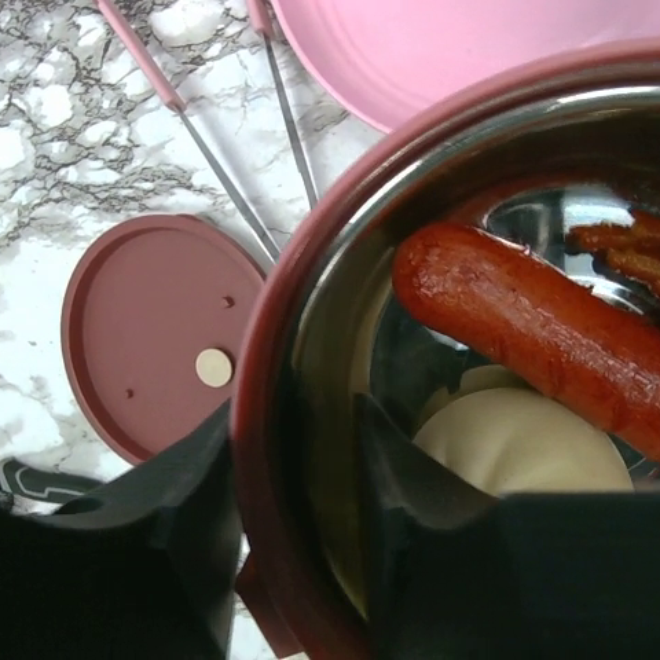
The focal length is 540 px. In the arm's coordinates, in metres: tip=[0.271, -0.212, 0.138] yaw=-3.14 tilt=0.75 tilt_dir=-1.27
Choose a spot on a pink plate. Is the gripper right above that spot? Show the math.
Pink plate: pixel (388, 58)
Spot straight below the gripper: (303, 404)
Gap right in the image ≈ 0.003 m
Gap up in the image ≈ 0.125 m
Image right, in the arm's axes = (cos(yaw), sin(yaw)) = (cos(-3.14), sin(-3.14)) = (-1.000, -0.002)
Image up, in the arm's axes = (-sin(yaw), cos(yaw)) = (0.002, -1.000)
Move = gap right · image right + gap up · image up = 0.003 · (-1.000, -0.002) + 0.125 · (0.002, -1.000) = (-0.003, -0.125) m
New position = tip + move = (0.271, -0.212) + (-0.003, -0.125) = (0.268, -0.337) m
Distance to move = √((-0.003)² + (-0.125)²) = 0.125 m
Lined up (within 0.02 m)? 0.125 ≥ 0.02, so no
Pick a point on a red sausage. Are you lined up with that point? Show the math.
Red sausage: pixel (475, 288)
Spot straight below the gripper: (303, 404)
Gap right in the image ≈ 0.044 m
Gap up in the image ≈ 0.035 m
Image right, in the arm's axes = (cos(yaw), sin(yaw)) = (cos(-3.14), sin(-3.14)) = (-1.000, -0.002)
Image up, in the arm's axes = (-sin(yaw), cos(yaw)) = (0.002, -1.000)
Move = gap right · image right + gap up · image up = 0.044 · (-1.000, -0.002) + 0.035 · (0.002, -1.000) = (-0.044, -0.035) m
New position = tip + move = (0.271, -0.212) + (-0.044, -0.035) = (0.227, -0.247) m
Distance to move = √((-0.044)² + (-0.035)²) = 0.056 m
Lined up (within 0.02 m)? 0.056 ≥ 0.02, so no
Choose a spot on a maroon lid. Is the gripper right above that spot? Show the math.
Maroon lid: pixel (162, 292)
Spot straight below the gripper: (303, 404)
Gap right in the image ≈ -0.119 m
Gap up in the image ≈ 0.019 m
Image right, in the arm's axes = (cos(yaw), sin(yaw)) = (cos(-3.14), sin(-3.14)) = (-1.000, -0.002)
Image up, in the arm's axes = (-sin(yaw), cos(yaw)) = (0.002, -1.000)
Move = gap right · image right + gap up · image up = -0.119 · (-1.000, -0.002) + 0.019 · (0.002, -1.000) = (0.119, -0.019) m
New position = tip + move = (0.271, -0.212) + (0.119, -0.019) = (0.390, -0.231) m
Distance to move = √(0.119² + (-0.019)²) = 0.121 m
Lined up (within 0.02 m)? 0.121 ≥ 0.02, so no
